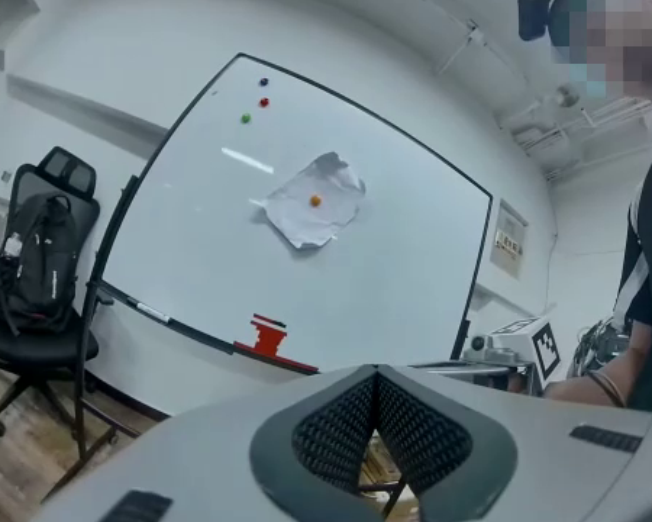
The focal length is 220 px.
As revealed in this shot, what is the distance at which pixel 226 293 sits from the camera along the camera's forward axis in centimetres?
59.7

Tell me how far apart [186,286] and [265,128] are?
0.525m

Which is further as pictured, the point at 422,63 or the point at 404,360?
the point at 422,63

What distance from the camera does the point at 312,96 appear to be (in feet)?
2.208

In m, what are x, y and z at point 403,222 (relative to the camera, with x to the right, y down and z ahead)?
(0.261, -0.133, 0.702)

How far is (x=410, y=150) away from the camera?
0.728 metres

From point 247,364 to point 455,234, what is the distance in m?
1.113

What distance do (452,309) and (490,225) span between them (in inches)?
43.96

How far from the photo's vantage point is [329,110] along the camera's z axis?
2.234 feet

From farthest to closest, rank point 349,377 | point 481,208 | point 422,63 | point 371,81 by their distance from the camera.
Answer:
point 422,63, point 371,81, point 481,208, point 349,377

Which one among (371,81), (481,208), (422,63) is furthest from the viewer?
(422,63)

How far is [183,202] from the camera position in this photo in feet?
1.930

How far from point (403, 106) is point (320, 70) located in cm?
60.8

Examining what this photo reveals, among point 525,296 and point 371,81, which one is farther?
point 525,296

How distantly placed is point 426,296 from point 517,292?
143.2 cm

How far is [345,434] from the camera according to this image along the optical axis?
8.2 cm

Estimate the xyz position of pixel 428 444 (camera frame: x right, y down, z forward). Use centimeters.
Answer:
(3.6, 7.2, 6.4)

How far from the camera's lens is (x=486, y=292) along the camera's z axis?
4.434 ft

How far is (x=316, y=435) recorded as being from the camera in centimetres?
7.0

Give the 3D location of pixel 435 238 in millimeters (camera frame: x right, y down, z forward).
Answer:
(395, -83, 723)

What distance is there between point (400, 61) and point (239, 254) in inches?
73.65

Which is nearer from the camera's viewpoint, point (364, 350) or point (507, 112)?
point (364, 350)

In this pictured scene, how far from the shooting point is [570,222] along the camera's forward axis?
4.412 feet
